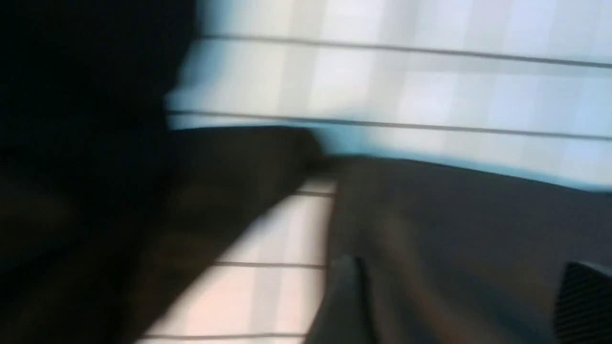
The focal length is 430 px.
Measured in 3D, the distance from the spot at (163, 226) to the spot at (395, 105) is 13.7 centimeters.
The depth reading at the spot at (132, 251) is 21.8 centimeters.
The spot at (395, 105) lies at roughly 23.0 centimeters from the camera.
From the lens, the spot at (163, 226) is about 22.1 centimeters away.
